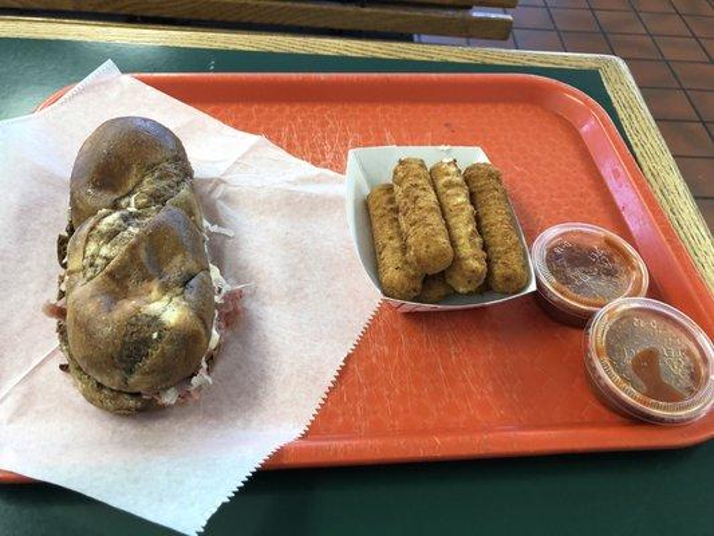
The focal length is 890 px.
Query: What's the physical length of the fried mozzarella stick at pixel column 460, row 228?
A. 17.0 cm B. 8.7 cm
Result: B
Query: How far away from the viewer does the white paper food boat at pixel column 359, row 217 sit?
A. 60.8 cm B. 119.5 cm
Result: A
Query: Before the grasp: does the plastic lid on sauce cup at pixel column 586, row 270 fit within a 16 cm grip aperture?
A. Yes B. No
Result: A
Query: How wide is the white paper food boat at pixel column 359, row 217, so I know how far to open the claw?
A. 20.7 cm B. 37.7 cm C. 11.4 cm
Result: C
